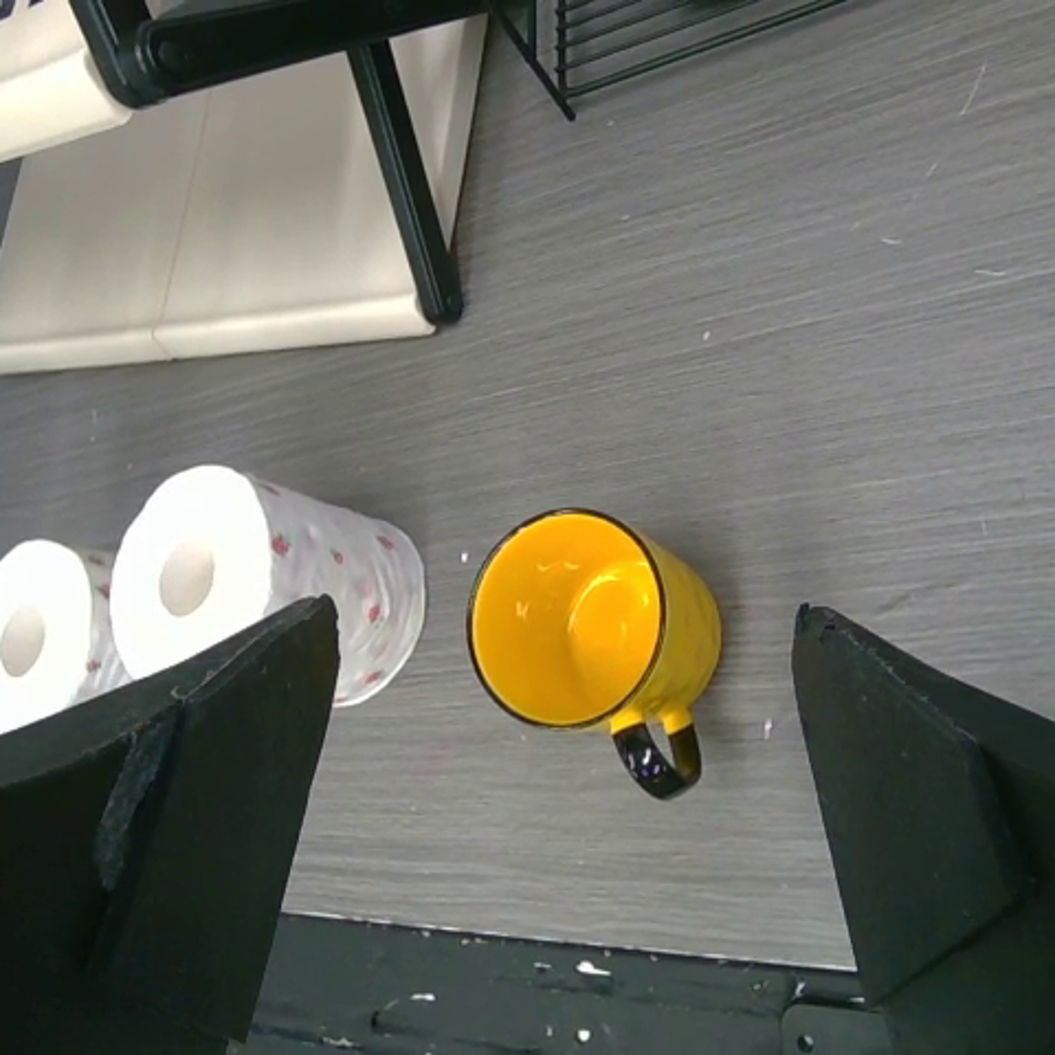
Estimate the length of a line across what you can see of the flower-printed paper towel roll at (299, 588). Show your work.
Actual span: about 15.2 cm
Opposite edges: (116, 562), (423, 606)
Span in the image = sqrt((423 - 116)^2 + (606 - 562)^2) = 310 px
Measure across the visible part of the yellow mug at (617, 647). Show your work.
Actual span: about 10.7 cm
Opposite edges: (482, 570), (698, 694)
Span in the image = sqrt((698 - 482)^2 + (694 - 570)^2) = 249 px
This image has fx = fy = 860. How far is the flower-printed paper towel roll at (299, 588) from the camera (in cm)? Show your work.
Depth = focal length * actual span / span in the image = 860 * 15.2 / 310 = 42.2 cm
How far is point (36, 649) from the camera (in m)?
0.443
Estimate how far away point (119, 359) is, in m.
0.627
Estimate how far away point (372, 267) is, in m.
0.513
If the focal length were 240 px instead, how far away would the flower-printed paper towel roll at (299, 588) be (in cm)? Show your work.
Depth = focal length * actual span / span in the image = 240 * 15.2 / 310 = 11.8 cm
